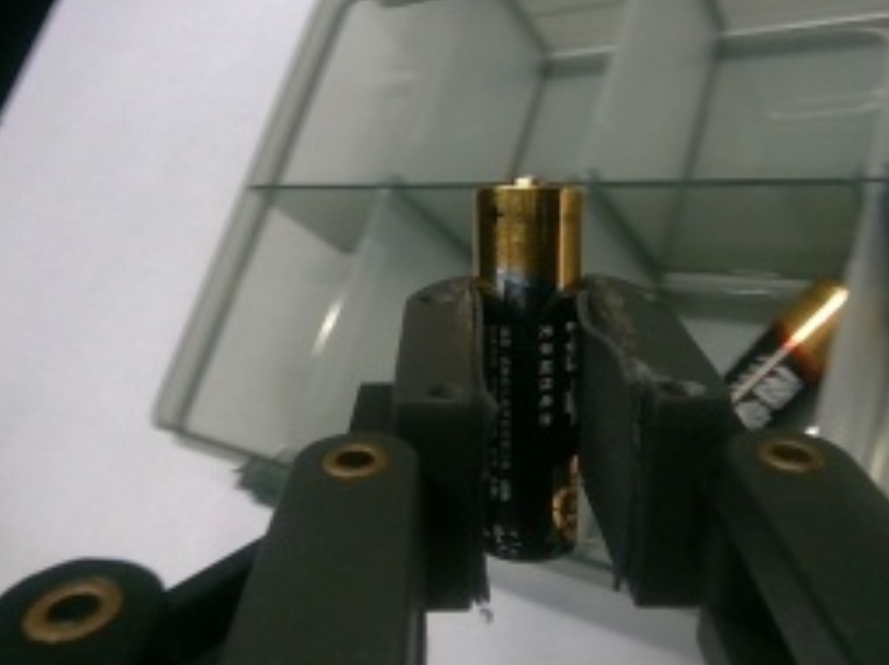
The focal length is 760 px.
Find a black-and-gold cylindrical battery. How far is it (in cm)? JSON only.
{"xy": [526, 250], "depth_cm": 9.1}
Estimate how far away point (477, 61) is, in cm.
18.5
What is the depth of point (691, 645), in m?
0.140
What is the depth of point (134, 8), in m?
0.382
